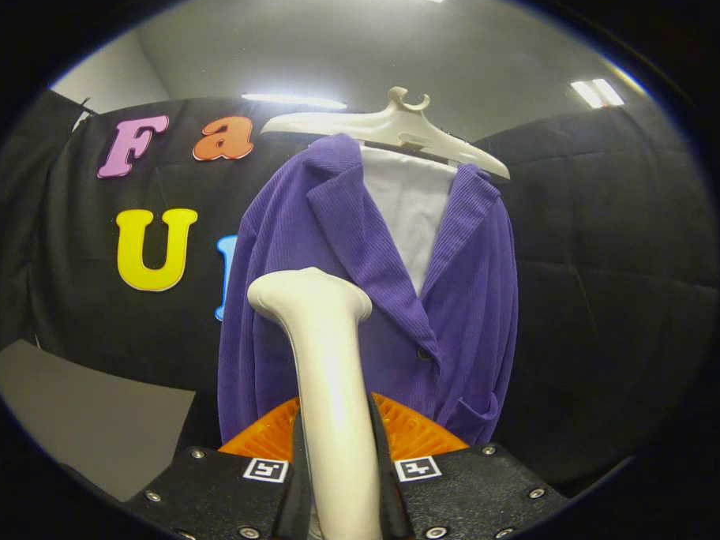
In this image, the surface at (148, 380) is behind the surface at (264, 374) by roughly 35.5 centimeters.
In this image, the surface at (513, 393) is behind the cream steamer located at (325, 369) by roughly 52.3 centimeters.
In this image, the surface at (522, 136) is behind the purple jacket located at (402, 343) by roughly 42.0 centimeters.
